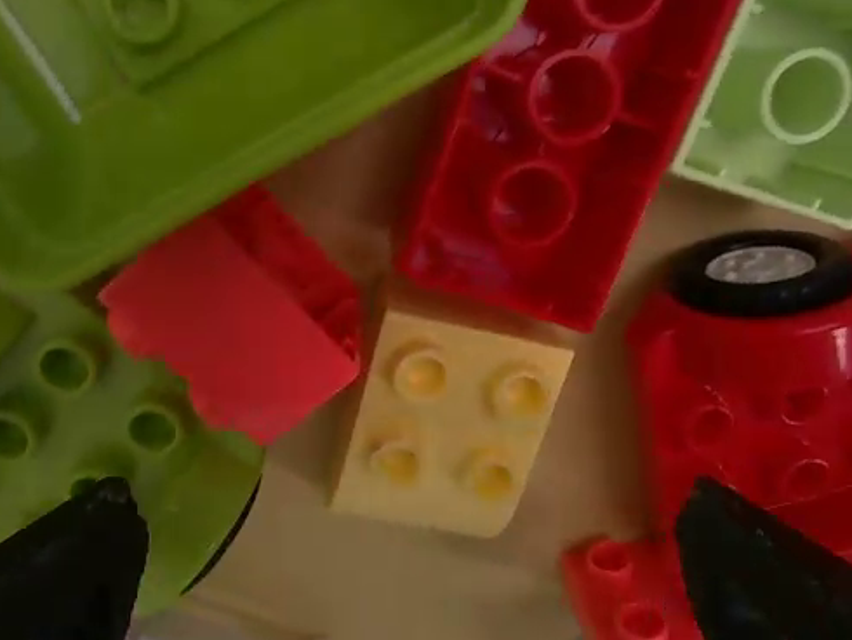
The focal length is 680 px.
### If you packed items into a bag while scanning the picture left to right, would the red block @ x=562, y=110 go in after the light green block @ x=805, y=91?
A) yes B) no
B) no

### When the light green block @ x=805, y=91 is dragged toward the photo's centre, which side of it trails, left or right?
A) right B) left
A) right

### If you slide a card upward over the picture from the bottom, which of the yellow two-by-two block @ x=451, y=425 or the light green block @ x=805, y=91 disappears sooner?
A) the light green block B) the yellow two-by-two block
B) the yellow two-by-two block

